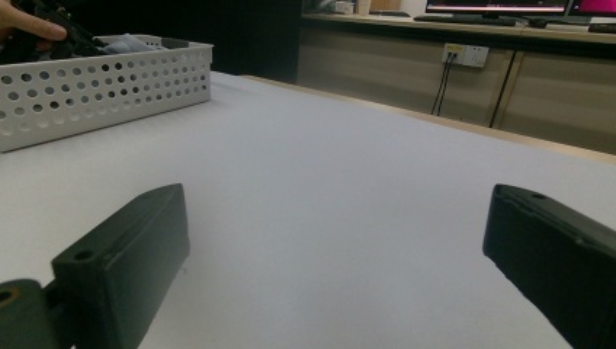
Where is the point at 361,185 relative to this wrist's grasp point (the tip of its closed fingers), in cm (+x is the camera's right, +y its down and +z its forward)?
(4.1, 0.4, 18.0)

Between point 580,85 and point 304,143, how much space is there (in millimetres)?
1286

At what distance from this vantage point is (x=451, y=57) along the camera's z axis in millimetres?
1339

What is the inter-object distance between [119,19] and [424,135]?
2.901ft

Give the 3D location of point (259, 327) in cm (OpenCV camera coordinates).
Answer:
(-2.5, 8.1, 16.6)

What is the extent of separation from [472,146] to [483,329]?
263 millimetres

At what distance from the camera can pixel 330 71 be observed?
5.526ft

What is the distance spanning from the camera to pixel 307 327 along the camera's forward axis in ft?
0.55

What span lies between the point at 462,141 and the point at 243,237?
0.30 m

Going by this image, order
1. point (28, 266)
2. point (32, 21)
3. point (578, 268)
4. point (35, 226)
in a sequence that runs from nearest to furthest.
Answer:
1. point (578, 268)
2. point (28, 266)
3. point (35, 226)
4. point (32, 21)

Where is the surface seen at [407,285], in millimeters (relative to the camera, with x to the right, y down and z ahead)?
(61, 68, 192)

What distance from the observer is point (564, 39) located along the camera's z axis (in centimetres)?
110.6

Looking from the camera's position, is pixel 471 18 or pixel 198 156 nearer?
pixel 198 156

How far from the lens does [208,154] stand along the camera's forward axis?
0.34m

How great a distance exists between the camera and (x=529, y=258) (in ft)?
0.26

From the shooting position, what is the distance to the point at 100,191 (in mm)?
273

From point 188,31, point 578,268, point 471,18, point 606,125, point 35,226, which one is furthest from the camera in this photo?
point 471,18

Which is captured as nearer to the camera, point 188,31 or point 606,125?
point 188,31

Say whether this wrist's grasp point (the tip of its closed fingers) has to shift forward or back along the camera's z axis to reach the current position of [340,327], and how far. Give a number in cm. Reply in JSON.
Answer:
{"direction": "forward", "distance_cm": 5.4}

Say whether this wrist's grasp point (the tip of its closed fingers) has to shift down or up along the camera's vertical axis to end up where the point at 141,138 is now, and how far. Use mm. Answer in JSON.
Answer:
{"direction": "up", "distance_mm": 48}

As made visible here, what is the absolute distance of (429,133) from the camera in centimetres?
41.1

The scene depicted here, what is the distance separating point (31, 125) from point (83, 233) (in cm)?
19.5

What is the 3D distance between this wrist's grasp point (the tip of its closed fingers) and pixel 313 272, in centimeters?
10.3

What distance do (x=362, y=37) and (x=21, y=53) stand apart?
138.8cm

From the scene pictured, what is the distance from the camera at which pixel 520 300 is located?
18.3 cm

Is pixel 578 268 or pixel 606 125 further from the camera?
pixel 606 125

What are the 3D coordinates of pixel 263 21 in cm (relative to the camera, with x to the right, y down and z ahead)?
(-17.0, -59.5, 122.4)
